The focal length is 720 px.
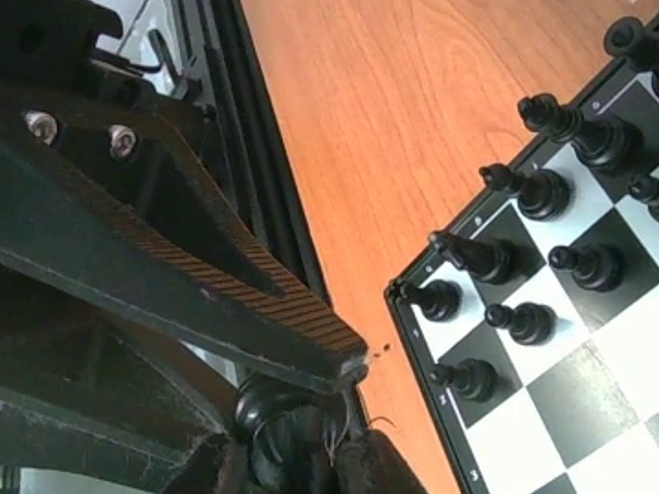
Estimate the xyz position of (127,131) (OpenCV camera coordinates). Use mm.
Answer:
(-39, -22, 135)

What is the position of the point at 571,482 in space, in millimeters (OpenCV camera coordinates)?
(78, 76, 241)

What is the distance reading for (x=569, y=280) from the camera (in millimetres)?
256

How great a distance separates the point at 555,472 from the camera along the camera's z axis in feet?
0.809

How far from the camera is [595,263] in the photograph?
0.241 m

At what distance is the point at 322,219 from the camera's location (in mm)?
412

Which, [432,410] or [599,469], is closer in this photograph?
[599,469]

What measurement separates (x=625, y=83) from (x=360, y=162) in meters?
0.165

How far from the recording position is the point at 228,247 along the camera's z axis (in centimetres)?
12.5

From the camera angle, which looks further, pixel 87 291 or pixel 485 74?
pixel 485 74

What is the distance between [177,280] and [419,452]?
24.0 centimetres

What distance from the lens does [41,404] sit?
0.347 feet

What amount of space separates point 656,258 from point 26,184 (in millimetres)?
197

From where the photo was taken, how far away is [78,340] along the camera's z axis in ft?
0.464

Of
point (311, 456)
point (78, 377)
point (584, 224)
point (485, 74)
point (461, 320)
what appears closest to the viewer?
point (311, 456)

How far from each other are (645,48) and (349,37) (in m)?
0.238

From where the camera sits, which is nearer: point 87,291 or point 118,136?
point 87,291

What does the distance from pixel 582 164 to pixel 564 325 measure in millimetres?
56

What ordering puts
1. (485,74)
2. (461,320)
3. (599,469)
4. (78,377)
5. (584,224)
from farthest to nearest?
(485,74) → (461,320) → (584,224) → (599,469) → (78,377)

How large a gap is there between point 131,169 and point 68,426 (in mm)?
53

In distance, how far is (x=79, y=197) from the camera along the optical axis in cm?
10.1

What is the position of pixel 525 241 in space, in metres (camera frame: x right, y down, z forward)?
(0.073, -0.002, 0.274)

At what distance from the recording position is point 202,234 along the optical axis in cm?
13.0
